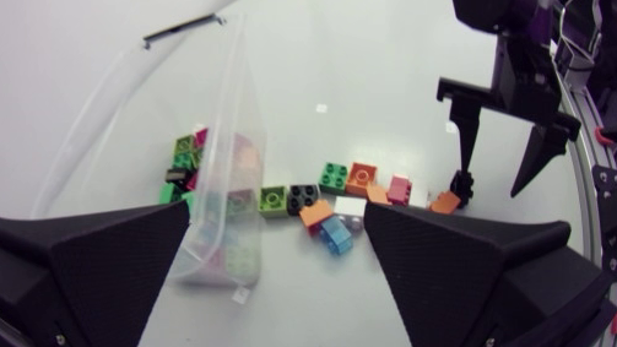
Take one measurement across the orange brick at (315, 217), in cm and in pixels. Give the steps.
Physical size: about 3.3 cm
Edge pixels: (303, 224), (332, 209)
Size in pixels = sqrt((332 - 303)^2 + (224 - 209)^2) = 33 px
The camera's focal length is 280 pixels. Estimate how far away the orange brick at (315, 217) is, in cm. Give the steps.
Distance from the camera = focal length * physical size / size in pixels = 280 * 3.3 / 33 = 28.0 cm
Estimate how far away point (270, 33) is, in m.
0.618
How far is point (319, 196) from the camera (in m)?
0.322
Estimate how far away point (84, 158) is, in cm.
29.4
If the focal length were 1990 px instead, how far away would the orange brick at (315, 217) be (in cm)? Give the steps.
Distance from the camera = focal length * physical size / size in pixels = 1990 * 3.3 / 33 = 199.0 cm
